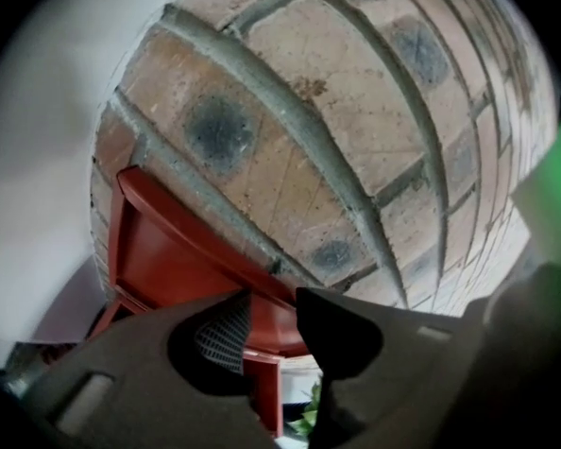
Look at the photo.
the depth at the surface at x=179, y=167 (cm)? 6.8 cm
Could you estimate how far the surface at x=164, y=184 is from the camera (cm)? 7.2 cm
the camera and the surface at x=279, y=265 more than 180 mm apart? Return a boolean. False
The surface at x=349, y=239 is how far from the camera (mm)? 95 mm
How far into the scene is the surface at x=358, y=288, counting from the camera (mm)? 129 mm
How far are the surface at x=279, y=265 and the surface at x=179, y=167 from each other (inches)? 3.7 in
